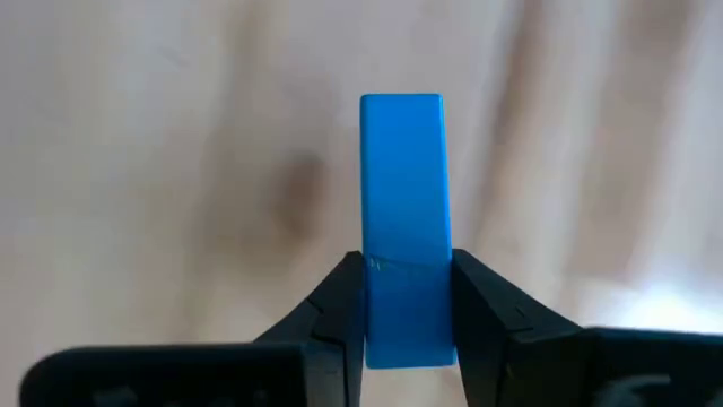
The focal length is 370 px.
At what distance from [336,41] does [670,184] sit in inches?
6.37

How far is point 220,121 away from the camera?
12.8cm

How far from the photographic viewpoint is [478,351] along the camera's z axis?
0.071m

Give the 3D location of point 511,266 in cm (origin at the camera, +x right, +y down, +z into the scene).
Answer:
(5.9, 2.5, 15.1)

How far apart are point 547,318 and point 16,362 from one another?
6.21 inches

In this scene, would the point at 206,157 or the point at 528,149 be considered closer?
the point at 206,157

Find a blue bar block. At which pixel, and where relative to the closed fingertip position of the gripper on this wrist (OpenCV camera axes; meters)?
(402, 192), offset (-0.002, -0.022, -0.014)

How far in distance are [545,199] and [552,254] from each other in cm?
2.4

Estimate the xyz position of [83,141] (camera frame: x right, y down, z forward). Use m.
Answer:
(-0.095, -0.021, 0.120)

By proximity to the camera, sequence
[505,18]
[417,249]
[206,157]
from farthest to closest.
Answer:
[505,18] > [206,157] > [417,249]

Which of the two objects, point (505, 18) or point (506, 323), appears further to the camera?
point (505, 18)

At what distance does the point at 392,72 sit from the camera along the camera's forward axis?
0.140 m

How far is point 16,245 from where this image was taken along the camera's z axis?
0.382 ft

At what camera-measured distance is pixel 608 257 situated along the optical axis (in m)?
0.160

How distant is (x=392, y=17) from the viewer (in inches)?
5.49

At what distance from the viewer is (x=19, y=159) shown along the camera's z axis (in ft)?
0.382

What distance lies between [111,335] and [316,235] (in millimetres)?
76

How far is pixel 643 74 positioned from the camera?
16.2cm
